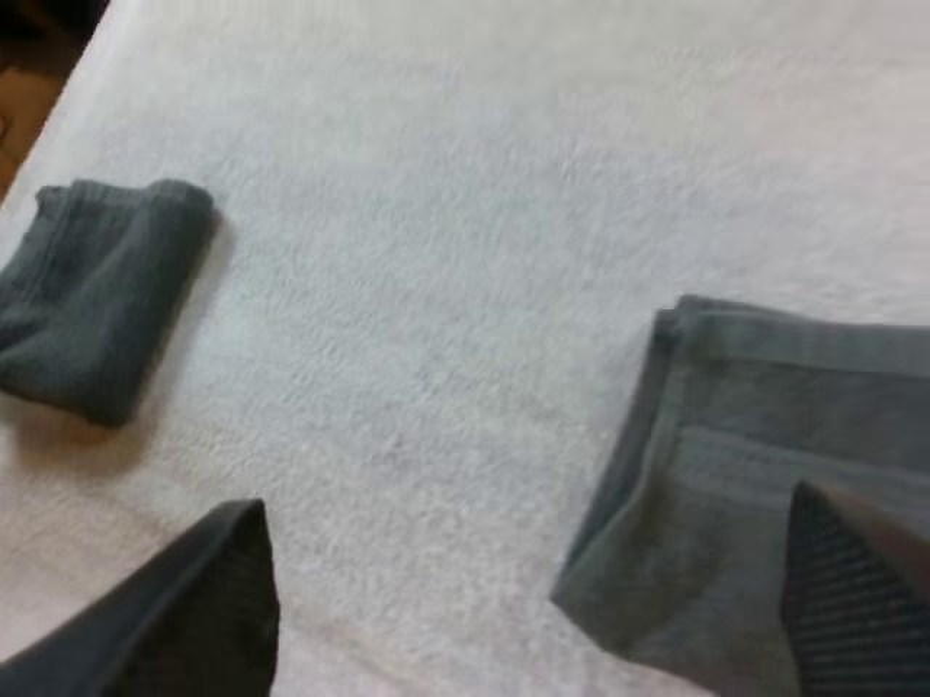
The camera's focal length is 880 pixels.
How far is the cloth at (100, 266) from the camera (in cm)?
53.5
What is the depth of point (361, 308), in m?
0.466
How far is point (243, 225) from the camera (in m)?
0.528
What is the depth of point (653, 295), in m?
0.392
